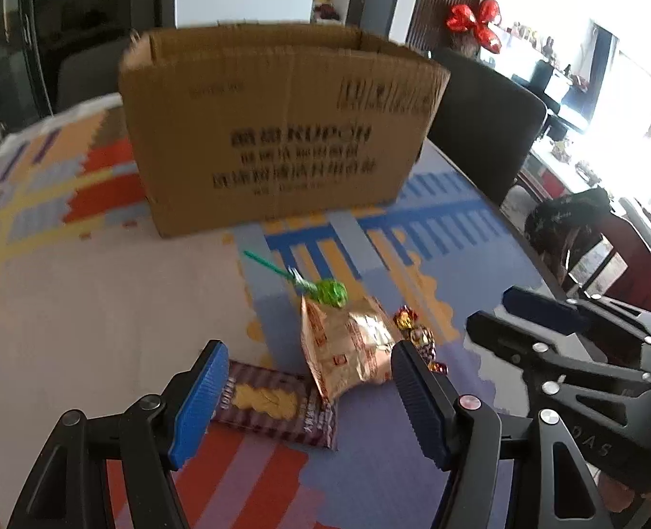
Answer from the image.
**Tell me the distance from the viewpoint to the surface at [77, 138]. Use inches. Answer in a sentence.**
The surface at [77, 138] is at a depth of 12.1in.

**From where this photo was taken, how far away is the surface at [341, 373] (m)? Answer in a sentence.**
Measured from the camera, the surface at [341, 373] is 0.144m away.

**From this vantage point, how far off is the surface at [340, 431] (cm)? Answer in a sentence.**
In this image, the depth of the surface at [340, 431] is roughly 16.1cm.

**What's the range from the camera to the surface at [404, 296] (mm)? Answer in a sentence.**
The camera sees the surface at [404, 296] at a depth of 230mm.

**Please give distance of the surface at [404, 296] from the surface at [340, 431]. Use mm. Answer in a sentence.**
The distance separating the surface at [404, 296] and the surface at [340, 431] is roughly 117mm.

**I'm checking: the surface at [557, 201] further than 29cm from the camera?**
Yes.

